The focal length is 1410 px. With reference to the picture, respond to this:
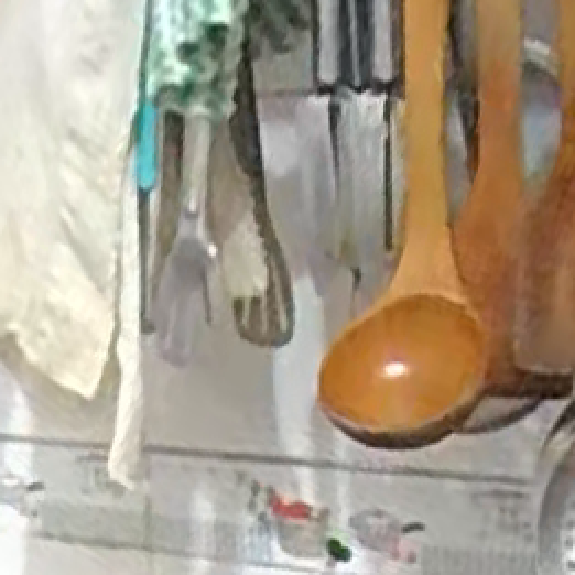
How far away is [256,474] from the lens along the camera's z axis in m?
0.995

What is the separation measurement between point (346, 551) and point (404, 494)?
69mm

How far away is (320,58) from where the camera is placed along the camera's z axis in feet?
2.561

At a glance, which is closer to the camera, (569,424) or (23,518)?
(569,424)

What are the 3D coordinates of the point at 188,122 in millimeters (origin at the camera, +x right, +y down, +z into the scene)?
(-55, -91, 785)

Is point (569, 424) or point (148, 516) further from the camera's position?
point (148, 516)

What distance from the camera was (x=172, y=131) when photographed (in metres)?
0.789

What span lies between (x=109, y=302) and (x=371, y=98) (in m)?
0.191

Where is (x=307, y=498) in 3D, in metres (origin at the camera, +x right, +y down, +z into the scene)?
(0.014, 0.147, 0.977)

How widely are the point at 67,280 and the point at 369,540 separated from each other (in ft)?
0.936

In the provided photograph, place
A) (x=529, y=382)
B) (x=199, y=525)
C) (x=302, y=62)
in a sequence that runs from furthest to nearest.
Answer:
(x=199, y=525) → (x=302, y=62) → (x=529, y=382)

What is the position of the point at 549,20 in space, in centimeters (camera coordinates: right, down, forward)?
(13.1, -13.3, 72.5)

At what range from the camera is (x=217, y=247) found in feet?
2.627

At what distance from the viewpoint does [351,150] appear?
780 millimetres

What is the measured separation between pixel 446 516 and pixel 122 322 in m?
0.256

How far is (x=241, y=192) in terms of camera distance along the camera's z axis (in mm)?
821

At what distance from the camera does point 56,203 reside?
0.822 m

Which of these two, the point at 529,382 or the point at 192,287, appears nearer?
the point at 529,382

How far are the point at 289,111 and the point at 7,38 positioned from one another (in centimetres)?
17.4

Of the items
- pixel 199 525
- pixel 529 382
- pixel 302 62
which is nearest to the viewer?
pixel 529 382

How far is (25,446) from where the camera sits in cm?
111.6

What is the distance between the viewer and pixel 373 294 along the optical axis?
788 mm

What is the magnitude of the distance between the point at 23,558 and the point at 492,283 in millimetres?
538
